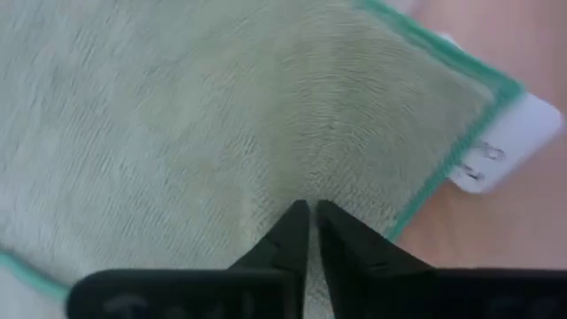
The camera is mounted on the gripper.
If the arm jogs its gripper a bit to the left in the camera image, does that move it toward or away from the small white tag at (528, 124)? Answer: Away from.
The small white tag at (528, 124) gets reached by a sideways scan starting at the image centre if the scan goes which way, right or left? Answer: Right.
